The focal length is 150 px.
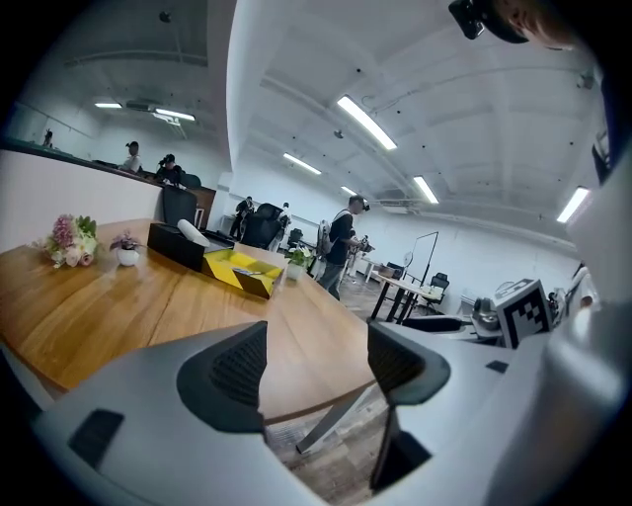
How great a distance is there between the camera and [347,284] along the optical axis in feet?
12.785

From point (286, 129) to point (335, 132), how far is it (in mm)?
1861

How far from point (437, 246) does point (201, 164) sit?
7.472 metres

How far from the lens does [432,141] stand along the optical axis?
224.3cm

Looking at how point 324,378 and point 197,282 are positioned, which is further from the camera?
point 197,282

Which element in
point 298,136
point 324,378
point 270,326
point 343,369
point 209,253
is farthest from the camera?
point 298,136

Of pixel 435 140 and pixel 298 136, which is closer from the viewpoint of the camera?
pixel 435 140

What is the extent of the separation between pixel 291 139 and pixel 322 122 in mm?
1266

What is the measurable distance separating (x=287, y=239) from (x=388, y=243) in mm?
3673

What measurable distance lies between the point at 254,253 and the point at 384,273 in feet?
5.760

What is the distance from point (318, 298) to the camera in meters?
0.522

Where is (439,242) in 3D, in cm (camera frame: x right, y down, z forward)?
(371.6, -28.9, 382.1)

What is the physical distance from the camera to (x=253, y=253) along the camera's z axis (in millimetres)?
826

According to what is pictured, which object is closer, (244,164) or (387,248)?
(244,164)

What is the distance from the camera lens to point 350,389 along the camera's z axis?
0.183 metres

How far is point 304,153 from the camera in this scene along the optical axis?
417.5 cm

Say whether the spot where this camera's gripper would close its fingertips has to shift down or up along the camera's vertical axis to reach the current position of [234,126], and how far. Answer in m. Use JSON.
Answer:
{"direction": "up", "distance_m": 2.247}

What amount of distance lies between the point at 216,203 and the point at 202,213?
0.545 m

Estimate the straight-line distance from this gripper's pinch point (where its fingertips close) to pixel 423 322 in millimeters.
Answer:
197

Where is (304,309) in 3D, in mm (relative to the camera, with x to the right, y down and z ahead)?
(-39, 165, 408)

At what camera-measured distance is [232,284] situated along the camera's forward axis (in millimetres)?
379

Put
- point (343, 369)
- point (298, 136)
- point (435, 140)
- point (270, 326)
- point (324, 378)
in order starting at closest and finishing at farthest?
1. point (324, 378)
2. point (343, 369)
3. point (270, 326)
4. point (435, 140)
5. point (298, 136)

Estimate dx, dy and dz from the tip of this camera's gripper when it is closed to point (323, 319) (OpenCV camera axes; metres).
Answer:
(0.006, 0.133, 0.279)

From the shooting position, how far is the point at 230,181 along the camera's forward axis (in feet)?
12.871

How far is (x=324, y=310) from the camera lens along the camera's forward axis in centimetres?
44.5

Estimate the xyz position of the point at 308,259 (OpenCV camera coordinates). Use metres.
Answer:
(-0.042, 0.032, 0.637)

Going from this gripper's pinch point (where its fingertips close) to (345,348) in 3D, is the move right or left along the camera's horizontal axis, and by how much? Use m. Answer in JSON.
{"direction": "right", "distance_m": 0.051}
